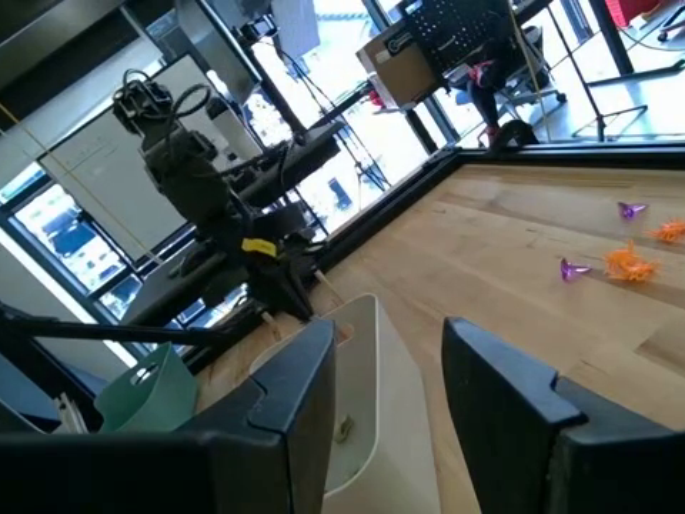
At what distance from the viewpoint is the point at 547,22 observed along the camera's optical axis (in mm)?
2751

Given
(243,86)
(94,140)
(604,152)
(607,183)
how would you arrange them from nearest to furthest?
(607,183) → (604,152) → (243,86) → (94,140)

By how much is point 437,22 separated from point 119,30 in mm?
2449

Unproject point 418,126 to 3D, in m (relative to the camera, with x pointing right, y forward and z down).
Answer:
(0.451, 2.719, -0.769)

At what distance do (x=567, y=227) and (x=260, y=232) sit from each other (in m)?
0.329

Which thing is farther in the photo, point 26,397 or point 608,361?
point 26,397

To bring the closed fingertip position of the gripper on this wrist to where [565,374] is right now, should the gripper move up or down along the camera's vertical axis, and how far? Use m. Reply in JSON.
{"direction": "down", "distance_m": 0.060}

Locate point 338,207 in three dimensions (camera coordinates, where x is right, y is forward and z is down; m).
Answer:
(-0.024, 3.467, -0.367)

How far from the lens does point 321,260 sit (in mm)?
777

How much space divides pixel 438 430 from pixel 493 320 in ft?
0.370

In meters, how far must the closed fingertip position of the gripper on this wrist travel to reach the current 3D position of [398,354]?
0.248

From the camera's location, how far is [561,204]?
0.483 meters

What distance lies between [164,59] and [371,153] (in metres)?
1.695

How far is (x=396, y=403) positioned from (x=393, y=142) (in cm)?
334.2

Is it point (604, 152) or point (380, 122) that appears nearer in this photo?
point (604, 152)

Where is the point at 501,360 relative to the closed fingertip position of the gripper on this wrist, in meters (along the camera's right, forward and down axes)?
(0.015, -0.029, -0.001)

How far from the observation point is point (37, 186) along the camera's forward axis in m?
3.484

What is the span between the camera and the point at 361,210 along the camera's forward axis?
85.2cm

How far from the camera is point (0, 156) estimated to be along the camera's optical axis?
3411mm

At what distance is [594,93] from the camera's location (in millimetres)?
3146

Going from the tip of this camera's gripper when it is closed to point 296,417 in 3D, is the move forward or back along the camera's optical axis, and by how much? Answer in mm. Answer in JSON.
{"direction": "back", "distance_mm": 46}

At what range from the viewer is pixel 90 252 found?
354.3 centimetres

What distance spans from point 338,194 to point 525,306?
122.42 inches

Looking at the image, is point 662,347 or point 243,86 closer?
point 662,347

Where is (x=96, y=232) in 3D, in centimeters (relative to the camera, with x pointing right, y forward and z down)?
(-186.3, 352.3, -18.9)

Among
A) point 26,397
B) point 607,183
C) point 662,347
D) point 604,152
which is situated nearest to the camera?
point 662,347

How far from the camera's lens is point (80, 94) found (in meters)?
3.435
